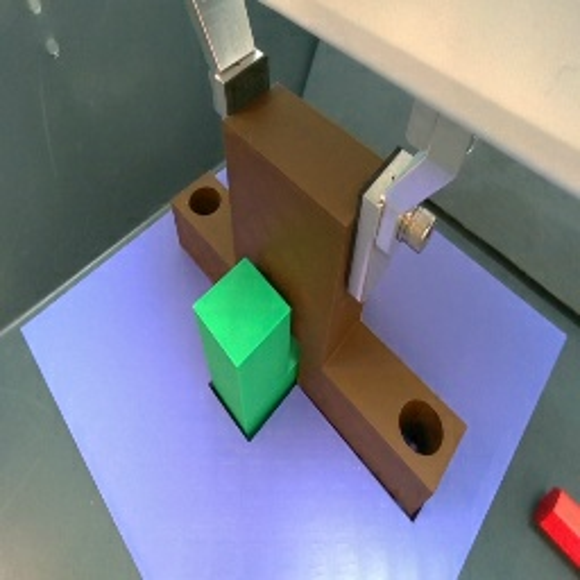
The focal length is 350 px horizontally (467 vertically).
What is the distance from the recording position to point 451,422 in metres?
0.15

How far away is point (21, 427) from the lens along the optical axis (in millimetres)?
232

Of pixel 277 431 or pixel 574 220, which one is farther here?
pixel 574 220

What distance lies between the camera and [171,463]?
0.566ft

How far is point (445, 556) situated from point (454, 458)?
0.114 feet

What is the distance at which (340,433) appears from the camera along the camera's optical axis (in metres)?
0.18

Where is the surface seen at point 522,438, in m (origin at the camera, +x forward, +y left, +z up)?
(0.236, -0.161, -0.075)

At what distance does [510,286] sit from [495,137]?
0.896ft

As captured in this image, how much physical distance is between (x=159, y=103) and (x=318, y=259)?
0.23 metres

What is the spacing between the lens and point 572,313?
11.11 inches

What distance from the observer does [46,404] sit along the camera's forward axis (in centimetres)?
23.9

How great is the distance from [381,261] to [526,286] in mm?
241

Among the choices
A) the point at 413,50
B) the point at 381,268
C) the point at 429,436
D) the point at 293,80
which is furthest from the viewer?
the point at 293,80

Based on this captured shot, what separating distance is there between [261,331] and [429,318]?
119 millimetres

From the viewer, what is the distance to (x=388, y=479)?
0.16 meters

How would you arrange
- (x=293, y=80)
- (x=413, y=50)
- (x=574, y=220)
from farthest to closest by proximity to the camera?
(x=293, y=80)
(x=574, y=220)
(x=413, y=50)

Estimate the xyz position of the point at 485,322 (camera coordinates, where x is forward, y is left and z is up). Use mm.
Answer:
(212, -122, -15)

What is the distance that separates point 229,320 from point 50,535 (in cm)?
16.0

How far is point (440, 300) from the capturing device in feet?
0.72

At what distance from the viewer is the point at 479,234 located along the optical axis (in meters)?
0.31

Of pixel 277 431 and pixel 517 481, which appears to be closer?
pixel 277 431

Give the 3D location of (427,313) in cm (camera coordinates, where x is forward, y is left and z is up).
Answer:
(21.4, -8.7, -1.1)
